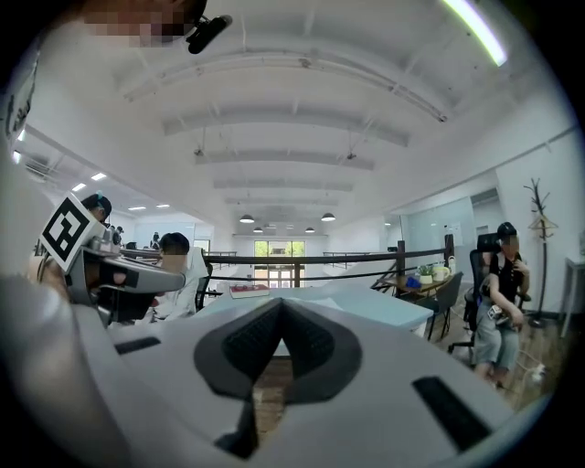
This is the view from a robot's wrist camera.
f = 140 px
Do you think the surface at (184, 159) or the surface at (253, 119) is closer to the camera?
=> The surface at (253, 119)
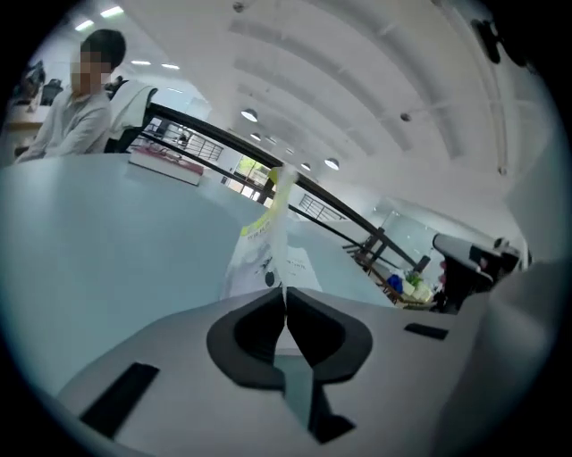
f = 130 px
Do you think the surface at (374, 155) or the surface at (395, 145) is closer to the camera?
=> The surface at (395, 145)
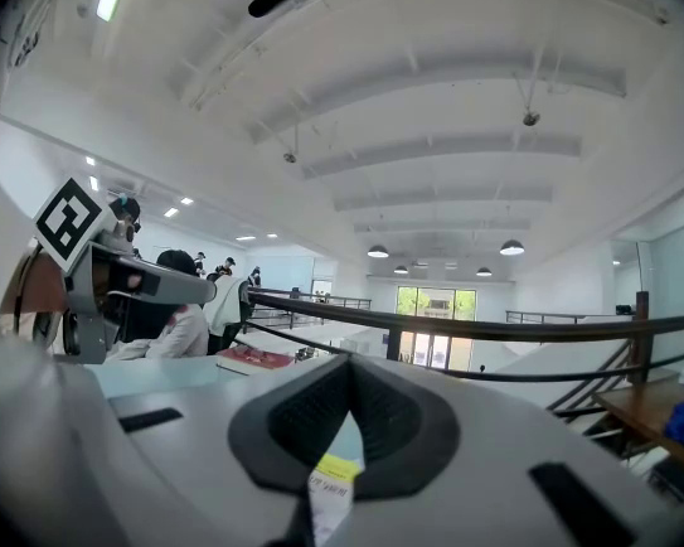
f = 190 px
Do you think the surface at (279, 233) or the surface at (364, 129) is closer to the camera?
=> The surface at (364, 129)
